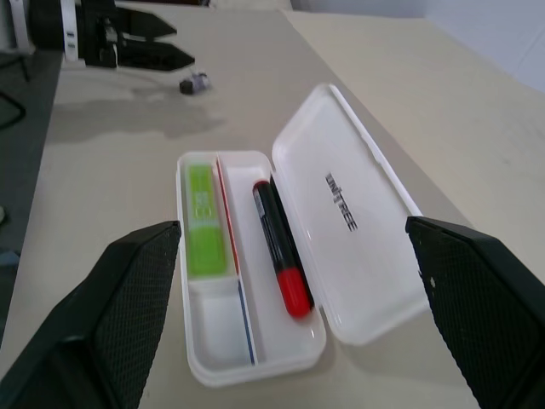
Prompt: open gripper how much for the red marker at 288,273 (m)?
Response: The red marker at 288,273: about 0.015 m.

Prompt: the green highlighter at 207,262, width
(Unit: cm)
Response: 2.4 cm or so.

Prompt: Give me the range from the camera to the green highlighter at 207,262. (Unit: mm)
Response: Looks like 244 mm.

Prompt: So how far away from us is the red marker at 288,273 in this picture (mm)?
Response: It's about 240 mm away.

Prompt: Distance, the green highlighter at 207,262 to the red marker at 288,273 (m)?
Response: Just about 0.059 m.

